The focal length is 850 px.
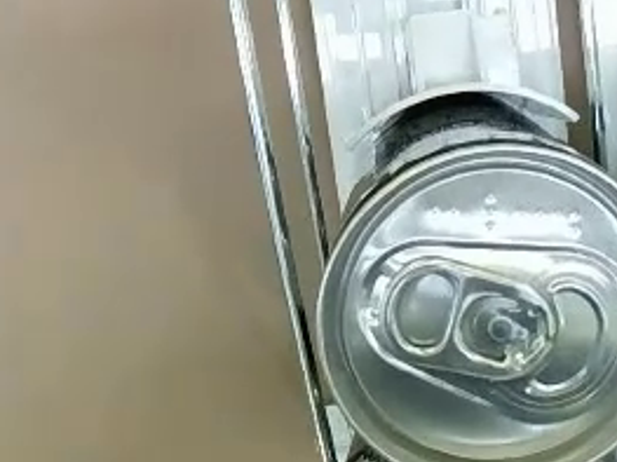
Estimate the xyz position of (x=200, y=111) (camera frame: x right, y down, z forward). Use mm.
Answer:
(-31, -34, 242)

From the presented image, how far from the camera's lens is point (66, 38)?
9.46 inches

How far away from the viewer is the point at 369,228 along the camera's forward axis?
121 mm

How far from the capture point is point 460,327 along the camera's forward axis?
120 mm

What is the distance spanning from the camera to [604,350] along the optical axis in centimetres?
11.8

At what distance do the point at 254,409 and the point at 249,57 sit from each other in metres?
0.108

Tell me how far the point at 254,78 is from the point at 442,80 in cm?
5.4

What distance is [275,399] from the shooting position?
26.2cm

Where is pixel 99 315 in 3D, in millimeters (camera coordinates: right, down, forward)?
(-66, 26, 261)

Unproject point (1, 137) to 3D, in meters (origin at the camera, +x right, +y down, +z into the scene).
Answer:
(-0.095, -0.030, 0.250)

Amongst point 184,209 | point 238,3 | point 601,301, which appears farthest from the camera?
point 184,209

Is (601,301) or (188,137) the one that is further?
(188,137)

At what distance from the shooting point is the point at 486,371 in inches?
4.75

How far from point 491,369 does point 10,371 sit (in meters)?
0.197

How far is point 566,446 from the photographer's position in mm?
121

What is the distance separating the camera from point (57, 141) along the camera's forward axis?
0.815 ft

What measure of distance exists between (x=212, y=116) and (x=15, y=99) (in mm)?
62

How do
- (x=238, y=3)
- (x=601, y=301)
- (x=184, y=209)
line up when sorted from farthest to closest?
(x=184, y=209) > (x=238, y=3) > (x=601, y=301)

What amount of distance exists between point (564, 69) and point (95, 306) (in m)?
0.156

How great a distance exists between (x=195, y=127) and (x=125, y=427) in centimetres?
10.1

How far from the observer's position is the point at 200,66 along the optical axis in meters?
0.239

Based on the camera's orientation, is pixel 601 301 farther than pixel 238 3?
No
